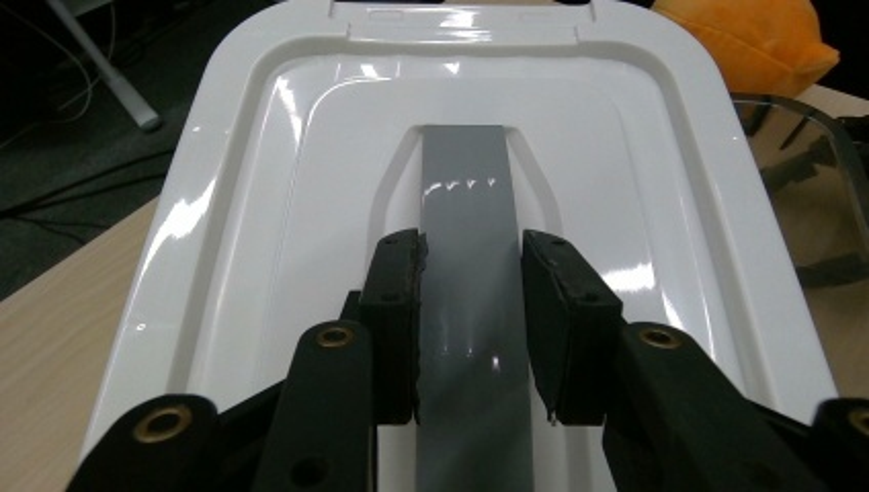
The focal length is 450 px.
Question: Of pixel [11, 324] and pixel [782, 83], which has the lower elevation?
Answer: Pixel [11, 324].

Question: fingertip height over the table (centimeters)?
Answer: 20.7 centimeters.

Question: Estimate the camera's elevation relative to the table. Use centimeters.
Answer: 30.6 centimeters.

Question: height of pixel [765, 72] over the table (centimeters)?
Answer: 6.5 centimeters.

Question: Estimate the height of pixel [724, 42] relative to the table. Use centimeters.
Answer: 8.2 centimeters.

